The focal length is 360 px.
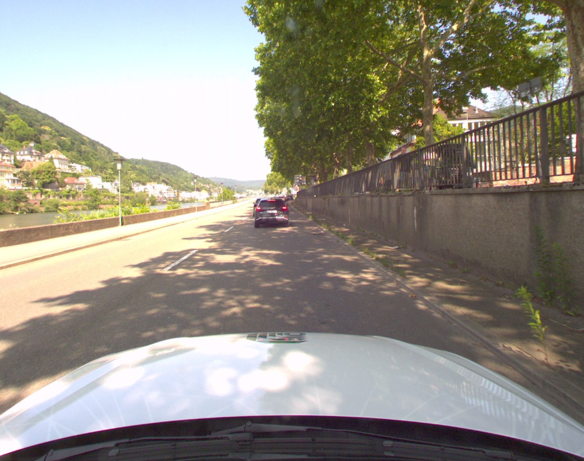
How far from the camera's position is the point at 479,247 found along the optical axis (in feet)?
20.2

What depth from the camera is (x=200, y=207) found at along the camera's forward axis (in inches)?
1786

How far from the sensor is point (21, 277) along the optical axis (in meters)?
7.72

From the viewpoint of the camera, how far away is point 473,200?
6242mm

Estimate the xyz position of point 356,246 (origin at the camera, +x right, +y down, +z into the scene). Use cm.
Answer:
(176, 41, 1042)

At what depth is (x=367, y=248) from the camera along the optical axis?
9.93 meters

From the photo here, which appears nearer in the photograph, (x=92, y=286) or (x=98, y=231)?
(x=92, y=286)

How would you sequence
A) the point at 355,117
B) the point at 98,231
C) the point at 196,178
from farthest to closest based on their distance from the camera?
the point at 196,178, the point at 355,117, the point at 98,231

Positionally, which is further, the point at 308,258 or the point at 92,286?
the point at 308,258

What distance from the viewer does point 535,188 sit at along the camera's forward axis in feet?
15.3

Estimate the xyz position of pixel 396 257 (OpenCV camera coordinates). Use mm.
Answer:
(2282, 568, 8264)

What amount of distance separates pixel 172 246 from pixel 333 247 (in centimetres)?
541

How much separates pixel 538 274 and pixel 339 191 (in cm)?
1581

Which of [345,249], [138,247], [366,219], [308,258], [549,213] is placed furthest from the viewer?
[366,219]

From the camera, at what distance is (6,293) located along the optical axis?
6.21 m

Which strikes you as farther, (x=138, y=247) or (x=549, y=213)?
(x=138, y=247)

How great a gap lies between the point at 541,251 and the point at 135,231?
18.1 metres

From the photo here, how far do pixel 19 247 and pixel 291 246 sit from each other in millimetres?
9946

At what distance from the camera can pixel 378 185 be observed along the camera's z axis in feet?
40.6

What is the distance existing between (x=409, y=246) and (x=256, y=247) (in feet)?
14.8

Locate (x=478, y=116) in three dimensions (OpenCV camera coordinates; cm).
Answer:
(2880, -1771, 5692)

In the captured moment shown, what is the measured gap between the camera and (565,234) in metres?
4.33

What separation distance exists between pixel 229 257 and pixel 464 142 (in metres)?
6.02
